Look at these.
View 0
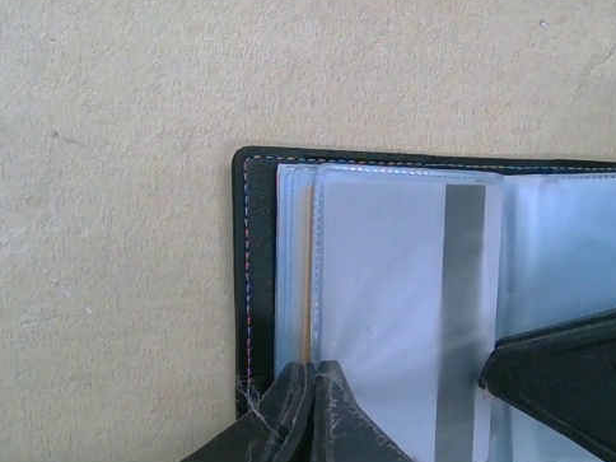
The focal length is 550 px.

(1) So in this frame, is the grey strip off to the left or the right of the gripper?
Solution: right
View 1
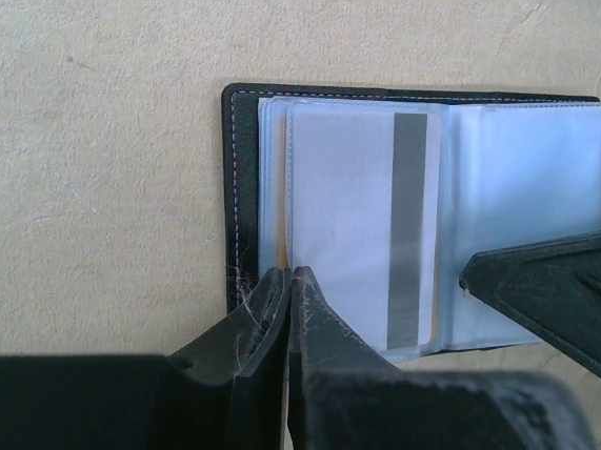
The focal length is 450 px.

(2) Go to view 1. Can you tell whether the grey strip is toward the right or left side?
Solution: right
